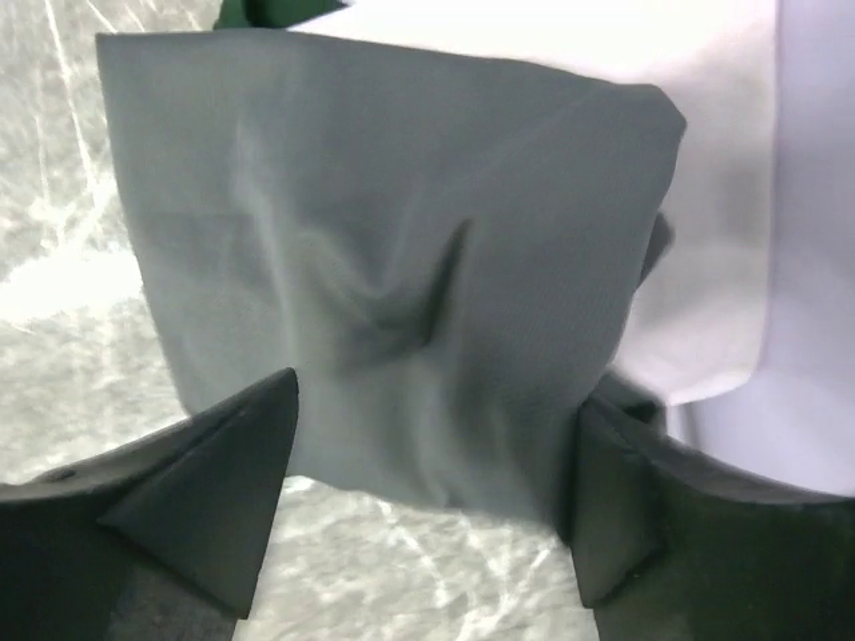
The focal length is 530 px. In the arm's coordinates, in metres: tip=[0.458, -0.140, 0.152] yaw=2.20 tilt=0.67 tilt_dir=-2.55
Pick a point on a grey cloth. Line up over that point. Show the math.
Grey cloth: pixel (414, 227)
Where the gripper would land: (424, 299)
Error right in the image ≈ -0.002 m
Error up in the image ≈ 0.042 m
Image right, in the arm's axes = (cos(yaw), sin(yaw)) = (cos(2.20), sin(2.20)) = (-0.589, 0.808)
Image up, in the arm's axes = (-sin(yaw), cos(yaw)) = (-0.808, -0.589)
Move = error right * image right + error up * image up = -0.002 * (-0.589, 0.808) + 0.042 * (-0.808, -0.589) = (-0.033, -0.026) m
Target = tip + move = (0.458, -0.140) + (-0.033, -0.026) = (0.425, -0.166) m
Length of the move = sqrt((-0.033)^2 + (-0.026)^2) = 0.042 m
Lined up before the move (within 0.02 m)? 0.042 >= 0.02, so no
